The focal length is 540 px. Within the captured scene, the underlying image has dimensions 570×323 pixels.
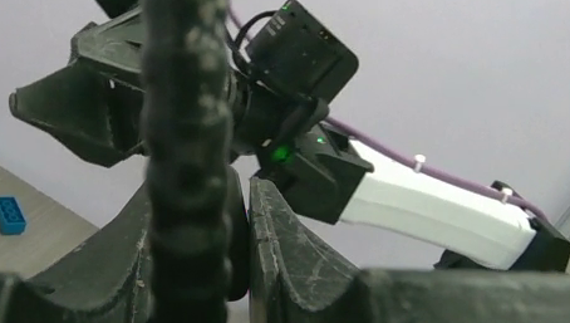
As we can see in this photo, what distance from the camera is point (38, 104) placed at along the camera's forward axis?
0.860ft

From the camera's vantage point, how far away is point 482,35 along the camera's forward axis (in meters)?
0.739

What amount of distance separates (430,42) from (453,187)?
332 millimetres

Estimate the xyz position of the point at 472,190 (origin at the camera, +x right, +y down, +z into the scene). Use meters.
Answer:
(0.161, 0.024, 0.497)

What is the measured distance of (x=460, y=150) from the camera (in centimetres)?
78.9

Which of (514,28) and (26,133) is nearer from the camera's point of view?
(514,28)

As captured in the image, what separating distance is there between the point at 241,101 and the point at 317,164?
0.073 metres

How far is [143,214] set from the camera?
0.108 meters

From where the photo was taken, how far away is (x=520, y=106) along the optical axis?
76.0cm

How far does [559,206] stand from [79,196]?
0.732m

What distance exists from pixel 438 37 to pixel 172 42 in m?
0.725

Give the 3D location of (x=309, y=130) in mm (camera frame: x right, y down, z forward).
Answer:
(17, -24, 403)

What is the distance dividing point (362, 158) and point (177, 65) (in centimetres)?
36.9

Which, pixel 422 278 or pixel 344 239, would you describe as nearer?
pixel 422 278

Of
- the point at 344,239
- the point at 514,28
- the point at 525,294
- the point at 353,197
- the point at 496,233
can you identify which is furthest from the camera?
the point at 344,239

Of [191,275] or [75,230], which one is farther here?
[75,230]

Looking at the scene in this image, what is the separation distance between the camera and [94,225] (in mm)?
909

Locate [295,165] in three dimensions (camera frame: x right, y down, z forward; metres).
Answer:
(0.006, 0.002, 0.392)

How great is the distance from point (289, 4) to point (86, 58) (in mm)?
177

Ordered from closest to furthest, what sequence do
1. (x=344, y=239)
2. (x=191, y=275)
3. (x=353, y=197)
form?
(x=191, y=275) < (x=353, y=197) < (x=344, y=239)

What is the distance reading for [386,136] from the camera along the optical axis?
0.799 metres

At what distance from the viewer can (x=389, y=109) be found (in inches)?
31.03

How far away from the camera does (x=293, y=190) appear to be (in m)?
0.398
